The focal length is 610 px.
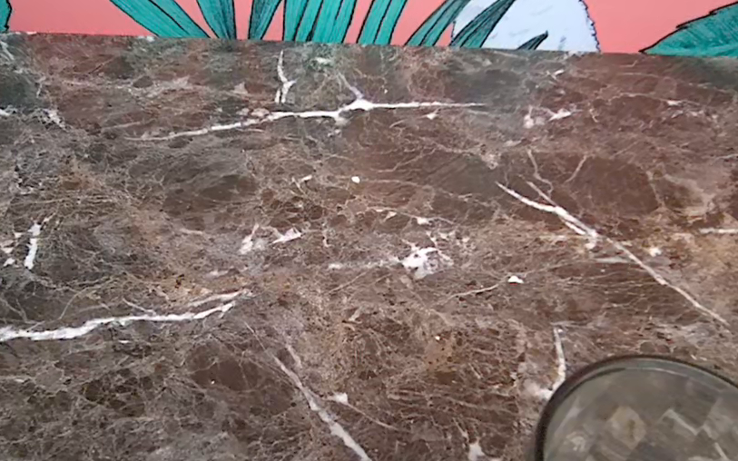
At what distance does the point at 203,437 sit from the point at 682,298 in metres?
0.31

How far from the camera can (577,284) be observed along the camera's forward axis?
1.352ft

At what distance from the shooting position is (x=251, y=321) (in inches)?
14.89

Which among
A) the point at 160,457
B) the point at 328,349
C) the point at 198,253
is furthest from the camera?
the point at 198,253

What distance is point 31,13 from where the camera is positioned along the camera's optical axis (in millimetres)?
576

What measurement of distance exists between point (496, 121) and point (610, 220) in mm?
122

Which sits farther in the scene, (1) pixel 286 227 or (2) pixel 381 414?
(1) pixel 286 227

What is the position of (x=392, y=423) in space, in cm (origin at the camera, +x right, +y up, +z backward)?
(1.2, -10.2, -33.8)

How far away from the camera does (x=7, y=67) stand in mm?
541

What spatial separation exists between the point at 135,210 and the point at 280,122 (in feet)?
0.45

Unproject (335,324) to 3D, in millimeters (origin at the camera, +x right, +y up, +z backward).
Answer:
(-23, -56, -381)

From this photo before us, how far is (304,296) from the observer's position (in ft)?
1.29

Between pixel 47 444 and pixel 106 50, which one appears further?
pixel 106 50

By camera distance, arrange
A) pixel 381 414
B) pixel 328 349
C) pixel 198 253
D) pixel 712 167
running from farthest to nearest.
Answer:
1. pixel 712 167
2. pixel 198 253
3. pixel 328 349
4. pixel 381 414

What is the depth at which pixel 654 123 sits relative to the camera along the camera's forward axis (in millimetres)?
526

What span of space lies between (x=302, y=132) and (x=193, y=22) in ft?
0.57

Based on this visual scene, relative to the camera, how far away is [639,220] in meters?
0.45

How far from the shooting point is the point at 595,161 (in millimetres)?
492

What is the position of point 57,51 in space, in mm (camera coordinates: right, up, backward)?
(-285, 151, -558)

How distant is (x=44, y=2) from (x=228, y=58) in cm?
18.1

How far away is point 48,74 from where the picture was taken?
0.54 meters

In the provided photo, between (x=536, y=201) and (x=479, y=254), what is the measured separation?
0.223ft

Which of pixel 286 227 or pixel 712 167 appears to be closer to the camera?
pixel 286 227
